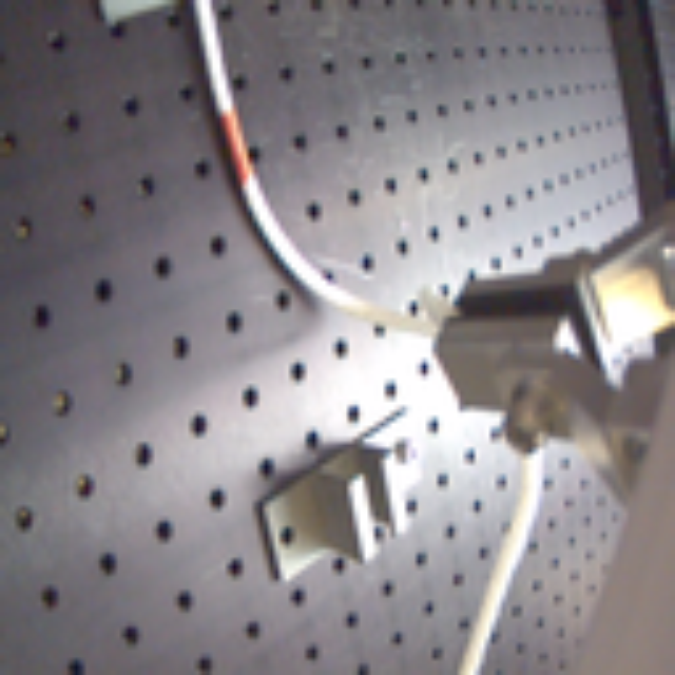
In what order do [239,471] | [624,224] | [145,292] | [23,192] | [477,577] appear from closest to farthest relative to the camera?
[23,192], [145,292], [239,471], [477,577], [624,224]

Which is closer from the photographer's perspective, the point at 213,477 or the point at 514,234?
the point at 213,477

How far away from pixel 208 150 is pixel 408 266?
0.11 m

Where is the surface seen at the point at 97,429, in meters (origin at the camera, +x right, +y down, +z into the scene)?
(-0.090, 0.024, 0.189)

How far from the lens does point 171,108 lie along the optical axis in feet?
0.67

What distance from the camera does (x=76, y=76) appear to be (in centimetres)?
18.1

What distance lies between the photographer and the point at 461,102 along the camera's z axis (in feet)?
0.99

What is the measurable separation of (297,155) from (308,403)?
8.2 cm

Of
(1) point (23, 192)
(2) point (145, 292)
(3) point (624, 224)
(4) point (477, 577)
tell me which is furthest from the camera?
(3) point (624, 224)

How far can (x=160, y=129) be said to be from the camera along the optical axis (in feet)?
0.66

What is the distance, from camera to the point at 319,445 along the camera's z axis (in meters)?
0.25

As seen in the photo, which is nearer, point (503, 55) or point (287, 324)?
point (287, 324)

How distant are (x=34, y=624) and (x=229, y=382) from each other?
10.6 centimetres

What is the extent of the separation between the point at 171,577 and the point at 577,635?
33.8 centimetres

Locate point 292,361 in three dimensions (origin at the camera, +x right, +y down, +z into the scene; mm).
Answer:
(-21, 6, 239)

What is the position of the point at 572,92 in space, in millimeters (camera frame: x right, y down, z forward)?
(174, -142, 379)

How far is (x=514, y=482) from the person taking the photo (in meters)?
0.34

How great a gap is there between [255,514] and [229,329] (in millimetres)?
59

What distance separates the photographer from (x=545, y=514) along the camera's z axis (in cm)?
36.0

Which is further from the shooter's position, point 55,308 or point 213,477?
point 213,477

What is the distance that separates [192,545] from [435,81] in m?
0.22

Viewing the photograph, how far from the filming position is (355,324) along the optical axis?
0.26 meters

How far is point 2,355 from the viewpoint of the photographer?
16.8 centimetres
